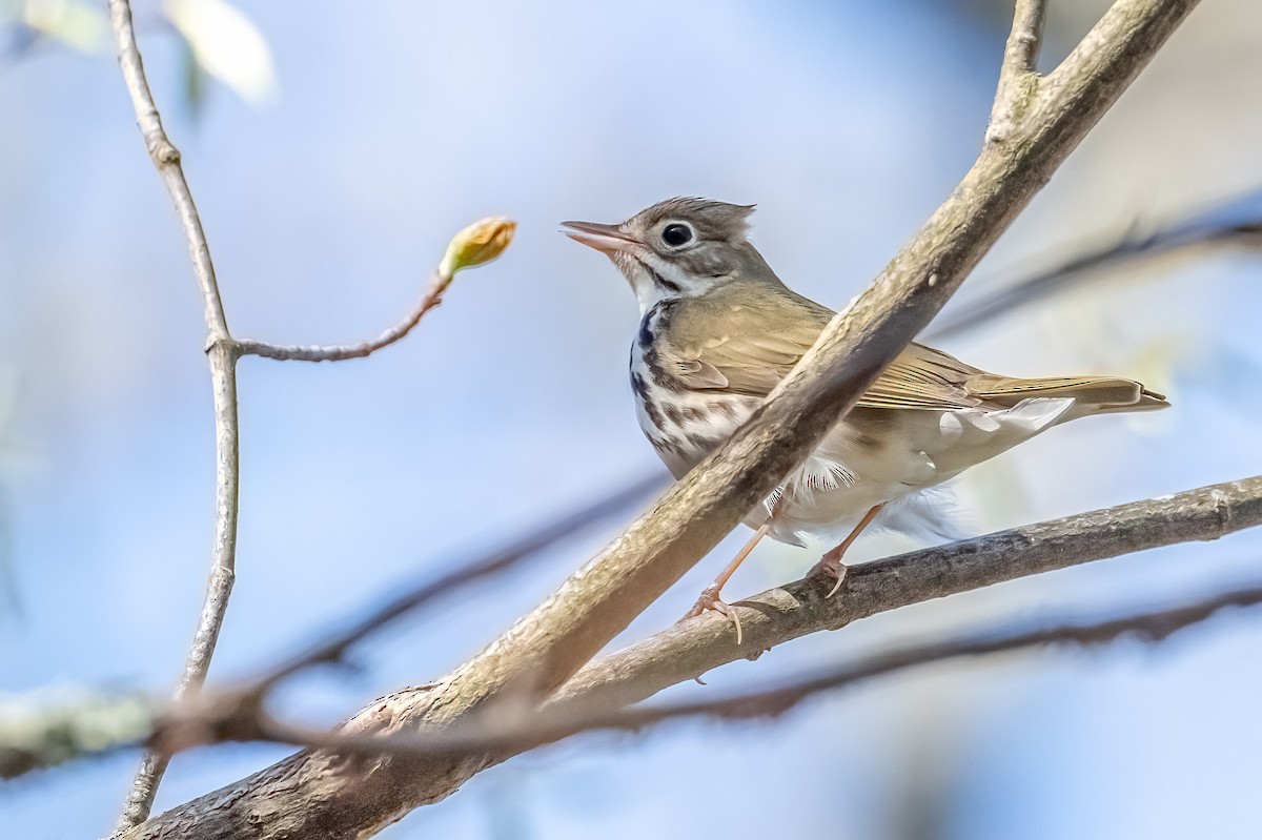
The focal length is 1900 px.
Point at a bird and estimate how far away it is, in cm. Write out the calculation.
Pixel: (764, 340)
Edges: (562, 223), (1167, 405)
Apparent size = sqrt((1167 - 562)^2 + (405 - 223)^2) = 632 px
Actual size ≈ 13.5 cm
Distance from the camera = focal length * actual size / apparent size = 1900 * 13.5 / 632 = 40.6 cm
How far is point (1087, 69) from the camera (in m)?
0.271
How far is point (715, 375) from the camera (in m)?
0.409
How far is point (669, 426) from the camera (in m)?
0.410
